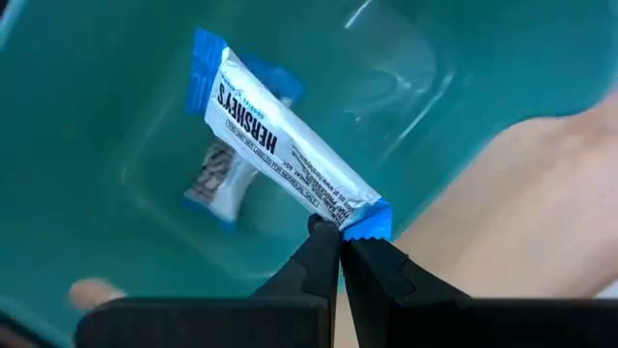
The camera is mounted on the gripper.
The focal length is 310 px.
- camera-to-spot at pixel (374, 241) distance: 8.6cm
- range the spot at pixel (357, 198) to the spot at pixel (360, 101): 8.9cm
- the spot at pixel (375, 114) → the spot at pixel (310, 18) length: 5.9cm
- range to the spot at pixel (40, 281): 12.3cm
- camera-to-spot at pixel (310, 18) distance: 15.6cm
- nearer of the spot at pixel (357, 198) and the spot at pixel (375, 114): The spot at pixel (357, 198)
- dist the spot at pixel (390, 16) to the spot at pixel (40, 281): 19.4cm
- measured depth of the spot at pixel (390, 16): 15.5cm
